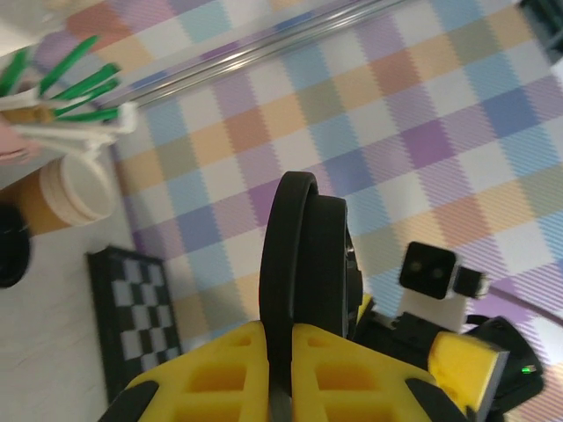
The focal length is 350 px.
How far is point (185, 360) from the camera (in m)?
0.07
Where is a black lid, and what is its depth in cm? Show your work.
Pixel: (14, 233)
Edges: (15, 207), (15, 283)
Size in the image = 283 - 207 = 76 px
Physical size: about 8.4 cm
Distance from the camera = focal length * physical size / size in the image = 350 * 8.4 / 76 = 38.7 cm
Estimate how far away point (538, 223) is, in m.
0.68
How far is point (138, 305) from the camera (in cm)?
57.5
